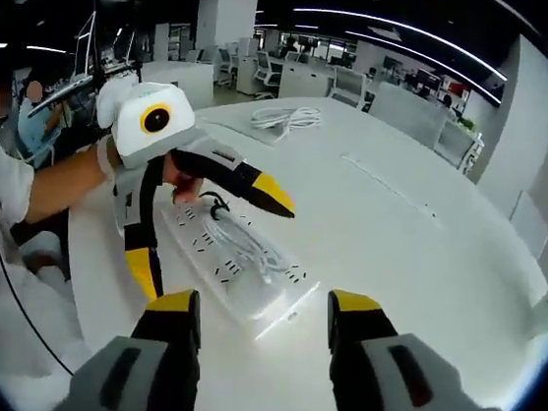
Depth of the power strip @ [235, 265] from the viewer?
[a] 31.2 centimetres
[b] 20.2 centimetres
[b] 20.2 centimetres
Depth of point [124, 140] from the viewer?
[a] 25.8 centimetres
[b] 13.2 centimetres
[b] 13.2 centimetres
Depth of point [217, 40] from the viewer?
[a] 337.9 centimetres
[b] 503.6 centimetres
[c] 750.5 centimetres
[a] 337.9 centimetres
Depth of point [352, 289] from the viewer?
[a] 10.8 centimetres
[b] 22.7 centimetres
[b] 22.7 centimetres
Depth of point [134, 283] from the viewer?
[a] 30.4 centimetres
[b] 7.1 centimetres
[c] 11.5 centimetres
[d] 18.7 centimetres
[d] 18.7 centimetres
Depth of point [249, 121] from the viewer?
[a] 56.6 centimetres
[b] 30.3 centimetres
[a] 56.6 centimetres
